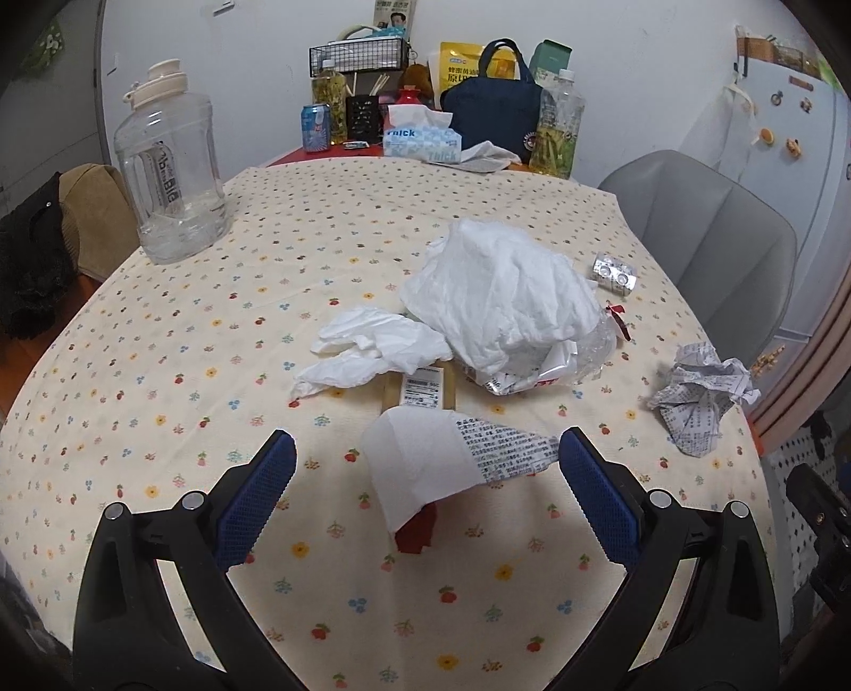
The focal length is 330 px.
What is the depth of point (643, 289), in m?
0.282
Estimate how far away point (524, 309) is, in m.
0.122
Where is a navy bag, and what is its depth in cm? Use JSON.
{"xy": [492, 109], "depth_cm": 53.5}
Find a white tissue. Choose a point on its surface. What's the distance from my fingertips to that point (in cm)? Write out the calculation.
Where the fingertips would meet: at (424, 425), depth ≈ 13.1 cm
White tissue: at (503, 298), depth ≈ 12.7 cm
Ahead = object depth - fingertip depth = 12.7 - 13.1 = -0.4 cm
Right of the fingertips ≈ 3.1 cm
Down from the fingertips ≈ -5.1 cm
Total distance = √(ahead² + right² + down²) = √((-0.4)² + 3.1² + (-5.1)²) = 6.0 cm
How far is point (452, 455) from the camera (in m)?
0.108
